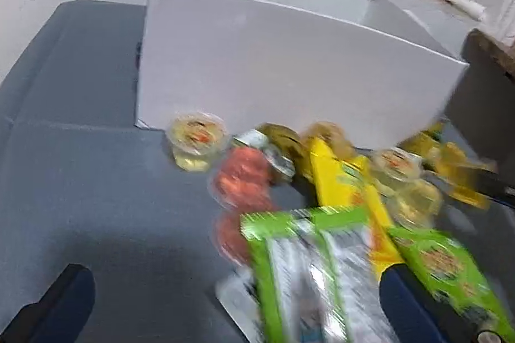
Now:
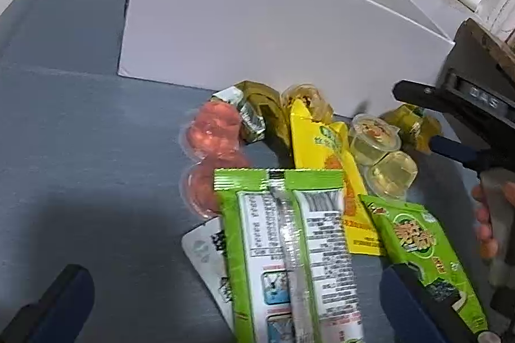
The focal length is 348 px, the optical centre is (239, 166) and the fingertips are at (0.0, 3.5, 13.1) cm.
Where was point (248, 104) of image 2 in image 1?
[273, 146]
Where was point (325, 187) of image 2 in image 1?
[350, 224]
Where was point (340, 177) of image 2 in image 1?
[365, 212]
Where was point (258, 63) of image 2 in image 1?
[275, 104]
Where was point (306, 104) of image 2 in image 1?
[326, 142]
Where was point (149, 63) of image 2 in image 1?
[167, 112]
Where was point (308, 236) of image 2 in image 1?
[337, 274]
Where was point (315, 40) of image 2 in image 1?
[329, 77]
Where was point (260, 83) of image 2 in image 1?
[281, 126]
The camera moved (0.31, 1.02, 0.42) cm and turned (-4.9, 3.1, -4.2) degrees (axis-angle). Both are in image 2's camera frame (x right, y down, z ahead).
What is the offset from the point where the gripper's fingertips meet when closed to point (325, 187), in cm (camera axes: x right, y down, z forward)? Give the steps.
Match in image 1: (350, 224)
Lens distortion: too large to triangulate
Depth by eye ≈ 19.9 cm
Right of the camera = (x - centre x) × depth / focal length = (325 - 239) × 19.9 / 348 = 4.9 cm
Down from the camera = (y - centre y) × depth / focal length = (187 - 166) × 19.9 / 348 = 1.2 cm
Offset = (right, down, depth) - fingertips = (4.9, 1.2, 19.9) - (0.0, 3.5, 13.1) = (4.9, -2.3, 6.8) cm
Between the fingers? no
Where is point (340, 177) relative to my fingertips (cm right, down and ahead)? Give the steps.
Match in image 1: (365, 212)
Lens distortion: too large to triangulate
Depth by eye ≈ 20.7 cm
Right of the camera ≈ 6.2 cm
Down from the camera ≈ 0.7 cm
Offset = (right, down, depth) - fingertips = (6.2, 0.7, 20.7) - (0.0, 3.5, 13.1) = (6.2, -2.8, 7.6) cm
Between the fingers? no
